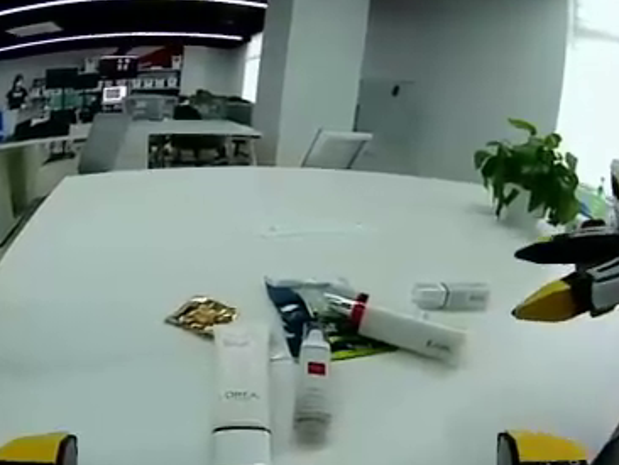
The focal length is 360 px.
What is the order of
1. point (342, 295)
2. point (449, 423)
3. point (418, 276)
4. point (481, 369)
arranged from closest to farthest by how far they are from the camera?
point (449, 423), point (481, 369), point (342, 295), point (418, 276)

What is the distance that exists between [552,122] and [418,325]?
2601 mm

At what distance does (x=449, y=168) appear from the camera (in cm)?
300.9

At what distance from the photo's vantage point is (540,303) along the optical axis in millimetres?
229

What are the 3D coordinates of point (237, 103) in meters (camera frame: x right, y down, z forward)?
(-0.831, -1.550, 4.023)

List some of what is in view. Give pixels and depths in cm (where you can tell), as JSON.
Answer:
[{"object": "large white tube", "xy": [241, 410], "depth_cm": 23.1}, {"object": "red-banded tube", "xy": [396, 328], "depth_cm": 36.1}, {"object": "crumpled green-and-dark packet", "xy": [315, 315]}, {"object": "smaller red-labelled tube", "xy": [315, 379], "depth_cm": 27.3}, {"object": "small gold wrapper", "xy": [200, 315], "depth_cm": 37.9}, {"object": "short white bottle", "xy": [450, 296], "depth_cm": 46.0}]

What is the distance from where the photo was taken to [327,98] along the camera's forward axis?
3.027m

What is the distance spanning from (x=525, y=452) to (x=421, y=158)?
3.458 m

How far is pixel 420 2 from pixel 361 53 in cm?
103.9

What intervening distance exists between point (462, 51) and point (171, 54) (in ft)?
17.366

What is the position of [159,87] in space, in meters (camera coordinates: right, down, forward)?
(-2.786, -2.863, 6.031)

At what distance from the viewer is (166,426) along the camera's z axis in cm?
23.4

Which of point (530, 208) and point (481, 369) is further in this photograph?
point (530, 208)

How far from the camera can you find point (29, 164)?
7.353ft

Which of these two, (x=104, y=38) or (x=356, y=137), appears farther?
(x=104, y=38)

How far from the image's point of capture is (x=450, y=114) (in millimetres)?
2938

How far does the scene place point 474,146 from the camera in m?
2.753

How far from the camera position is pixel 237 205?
0.774 metres
